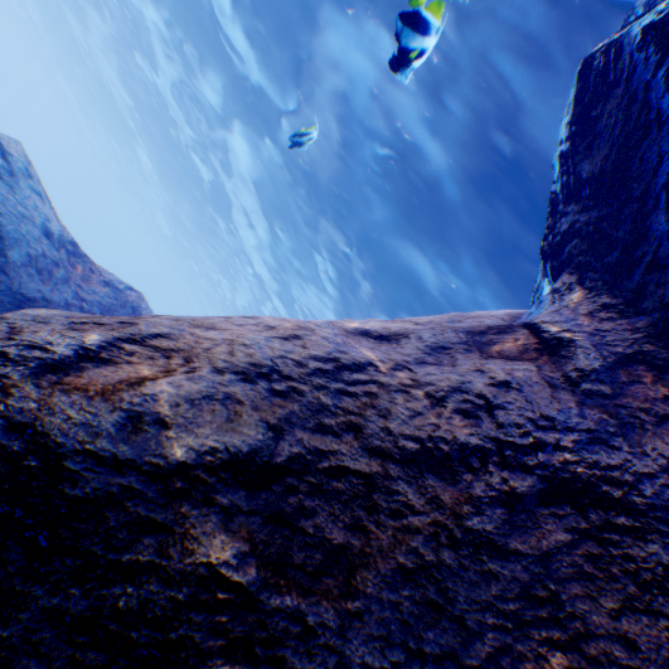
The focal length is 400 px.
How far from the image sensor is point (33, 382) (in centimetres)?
145

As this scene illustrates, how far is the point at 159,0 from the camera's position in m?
16.5

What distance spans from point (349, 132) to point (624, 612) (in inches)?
474

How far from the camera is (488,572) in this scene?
1653 mm

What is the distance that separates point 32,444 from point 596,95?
3.74 m

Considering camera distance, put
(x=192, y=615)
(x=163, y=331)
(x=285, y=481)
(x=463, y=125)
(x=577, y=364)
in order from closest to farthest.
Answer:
1. (x=192, y=615)
2. (x=285, y=481)
3. (x=163, y=331)
4. (x=577, y=364)
5. (x=463, y=125)

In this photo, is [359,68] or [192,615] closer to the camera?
[192,615]

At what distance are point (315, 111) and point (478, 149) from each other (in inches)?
231

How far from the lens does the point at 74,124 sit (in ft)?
190

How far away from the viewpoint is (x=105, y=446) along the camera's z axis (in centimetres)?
143

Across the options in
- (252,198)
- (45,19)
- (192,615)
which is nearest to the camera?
(192,615)

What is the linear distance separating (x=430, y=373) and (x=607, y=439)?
907 mm

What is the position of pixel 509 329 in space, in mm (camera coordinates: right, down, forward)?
(1196, -33, 2735)

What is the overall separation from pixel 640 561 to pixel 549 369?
1.01 metres

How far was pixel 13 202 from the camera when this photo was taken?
5.02 m

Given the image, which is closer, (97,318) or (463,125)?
(97,318)

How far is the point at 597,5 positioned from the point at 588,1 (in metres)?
0.15

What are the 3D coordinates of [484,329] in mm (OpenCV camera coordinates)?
(1067, -35, 2852)

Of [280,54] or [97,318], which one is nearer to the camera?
[97,318]

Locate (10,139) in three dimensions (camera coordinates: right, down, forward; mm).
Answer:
(-4453, -2686, 5643)

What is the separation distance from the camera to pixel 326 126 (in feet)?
39.8

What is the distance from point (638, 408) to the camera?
2027 millimetres

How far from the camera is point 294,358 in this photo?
2058 mm
